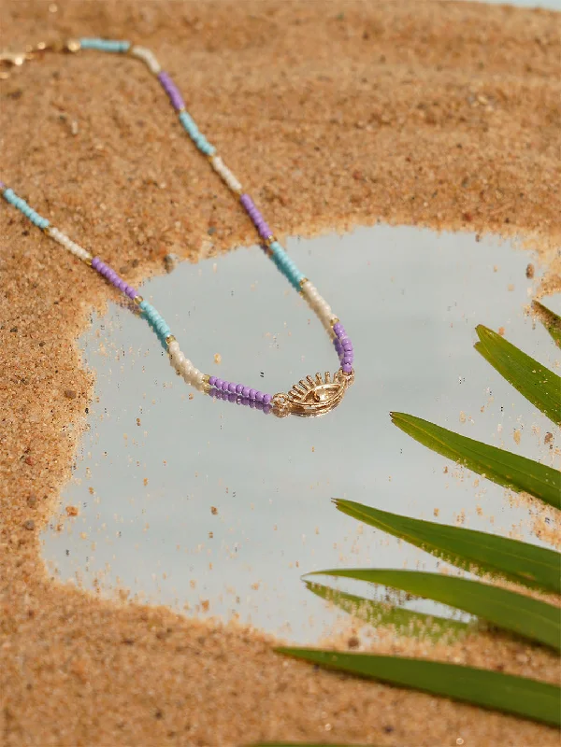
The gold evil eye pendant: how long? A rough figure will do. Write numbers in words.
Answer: two centimetres
